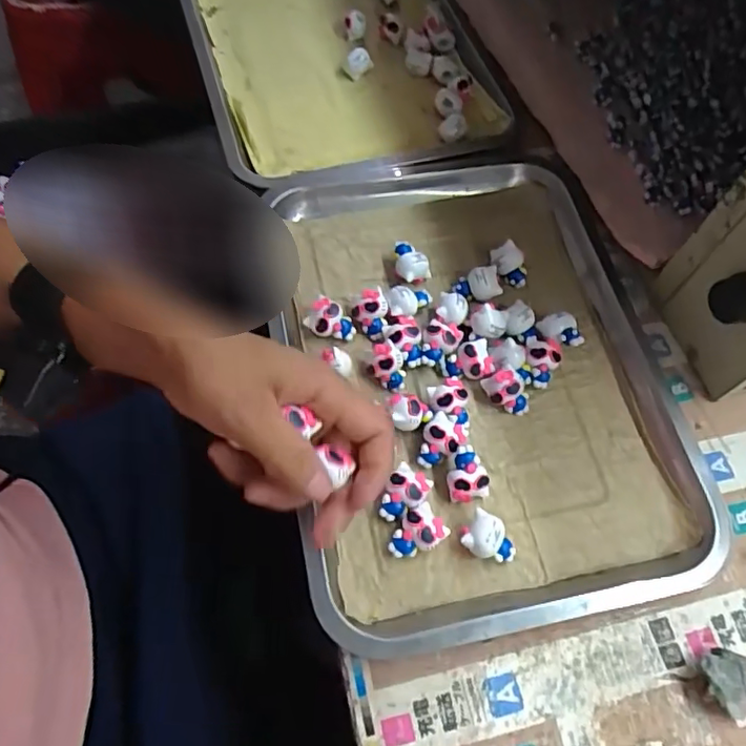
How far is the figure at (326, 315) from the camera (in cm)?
43.5
